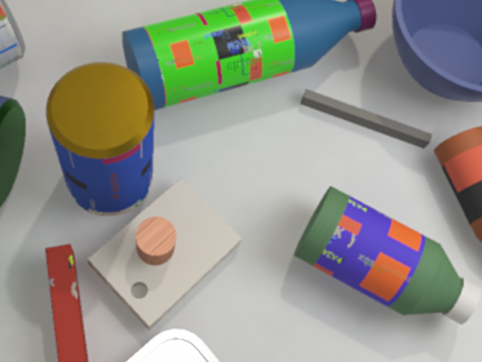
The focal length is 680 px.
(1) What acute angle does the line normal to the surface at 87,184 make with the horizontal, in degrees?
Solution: 0°
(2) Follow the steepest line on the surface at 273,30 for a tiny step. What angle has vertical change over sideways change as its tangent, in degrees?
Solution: 21°
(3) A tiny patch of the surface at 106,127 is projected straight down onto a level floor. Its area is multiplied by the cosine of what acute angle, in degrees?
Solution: 0°
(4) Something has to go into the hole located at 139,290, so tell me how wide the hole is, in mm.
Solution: 12 mm
